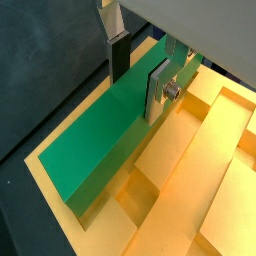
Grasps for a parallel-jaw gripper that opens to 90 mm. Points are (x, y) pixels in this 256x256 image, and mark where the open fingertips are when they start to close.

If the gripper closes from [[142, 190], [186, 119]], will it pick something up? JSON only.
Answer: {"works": true}

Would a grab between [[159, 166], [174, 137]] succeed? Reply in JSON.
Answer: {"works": false, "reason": "too_narrow"}

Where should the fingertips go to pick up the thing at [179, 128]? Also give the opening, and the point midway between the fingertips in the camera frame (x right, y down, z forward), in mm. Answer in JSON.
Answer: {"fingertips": [[146, 133], [188, 171]], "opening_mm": 56, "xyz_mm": [46, 18, 174]}

